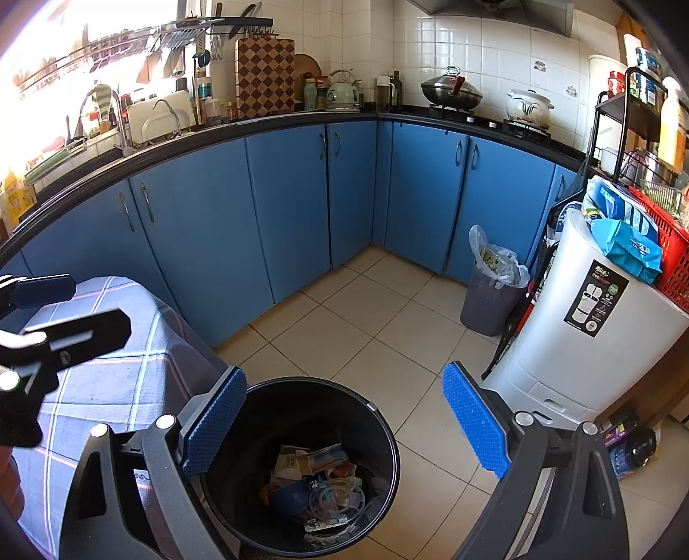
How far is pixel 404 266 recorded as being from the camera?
1.42 meters

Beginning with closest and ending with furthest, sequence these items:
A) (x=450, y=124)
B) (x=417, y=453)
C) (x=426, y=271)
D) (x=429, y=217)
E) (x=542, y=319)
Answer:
(x=542, y=319)
(x=417, y=453)
(x=450, y=124)
(x=429, y=217)
(x=426, y=271)

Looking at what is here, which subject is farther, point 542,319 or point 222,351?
point 222,351

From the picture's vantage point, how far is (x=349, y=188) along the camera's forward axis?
3.761ft

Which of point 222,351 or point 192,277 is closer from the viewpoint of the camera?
point 192,277

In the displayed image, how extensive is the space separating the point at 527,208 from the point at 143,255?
1.35 m

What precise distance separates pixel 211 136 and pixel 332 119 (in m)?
0.50

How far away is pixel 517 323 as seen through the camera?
2.207 ft

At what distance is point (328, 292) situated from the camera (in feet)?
4.09

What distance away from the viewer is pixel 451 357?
957mm

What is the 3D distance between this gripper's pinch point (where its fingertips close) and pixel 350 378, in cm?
81.7

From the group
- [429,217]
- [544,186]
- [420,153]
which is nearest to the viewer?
[544,186]

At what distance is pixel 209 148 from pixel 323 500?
0.88 meters

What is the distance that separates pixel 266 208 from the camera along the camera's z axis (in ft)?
2.84

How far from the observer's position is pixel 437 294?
1236 mm

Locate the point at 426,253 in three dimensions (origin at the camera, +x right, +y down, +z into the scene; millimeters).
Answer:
(426, -201, 1306)

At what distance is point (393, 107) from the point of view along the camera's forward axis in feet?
4.36

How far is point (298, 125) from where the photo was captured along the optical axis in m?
0.79

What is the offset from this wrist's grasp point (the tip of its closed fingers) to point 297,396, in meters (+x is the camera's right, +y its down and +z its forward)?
(-0.062, 0.100, 0.196)

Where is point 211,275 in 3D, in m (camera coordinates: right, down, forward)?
(-0.443, -0.056, 0.808)

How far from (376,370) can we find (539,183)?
970mm

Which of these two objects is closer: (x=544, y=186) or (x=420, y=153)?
(x=544, y=186)

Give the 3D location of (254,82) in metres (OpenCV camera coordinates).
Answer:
(-0.405, -0.951, 0.868)

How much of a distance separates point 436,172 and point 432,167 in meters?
0.03

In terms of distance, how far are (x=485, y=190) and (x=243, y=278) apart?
40.45 inches

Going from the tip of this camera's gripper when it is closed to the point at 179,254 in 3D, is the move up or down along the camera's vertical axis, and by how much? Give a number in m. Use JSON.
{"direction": "up", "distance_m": 0.151}

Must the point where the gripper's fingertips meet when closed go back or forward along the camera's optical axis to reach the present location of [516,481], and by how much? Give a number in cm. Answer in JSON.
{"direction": "back", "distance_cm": 8.8}
